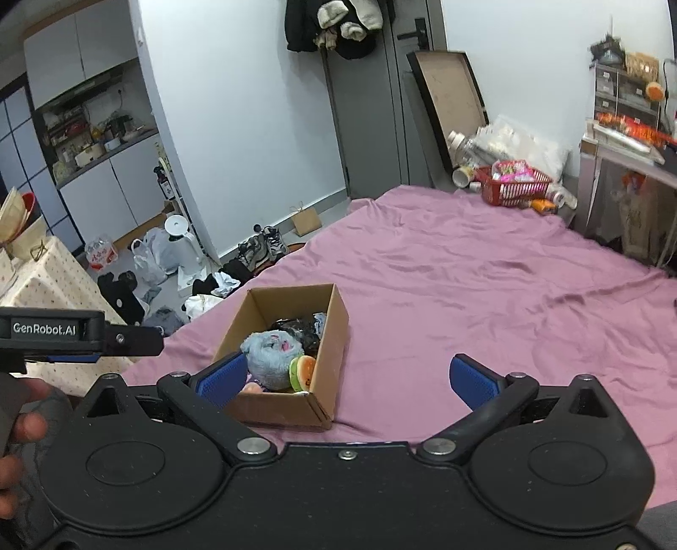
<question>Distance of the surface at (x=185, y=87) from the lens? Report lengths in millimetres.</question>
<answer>1042 millimetres</answer>
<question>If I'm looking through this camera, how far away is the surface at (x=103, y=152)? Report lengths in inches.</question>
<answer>67.2 inches</answer>
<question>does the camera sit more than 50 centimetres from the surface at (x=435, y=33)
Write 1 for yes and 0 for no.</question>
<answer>1</answer>
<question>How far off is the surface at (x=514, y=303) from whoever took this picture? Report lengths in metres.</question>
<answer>0.457 metres</answer>
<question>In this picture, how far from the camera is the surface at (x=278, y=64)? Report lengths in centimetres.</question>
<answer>126.6 centimetres</answer>
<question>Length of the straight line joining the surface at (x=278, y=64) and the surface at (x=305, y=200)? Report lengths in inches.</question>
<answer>30.5 inches</answer>
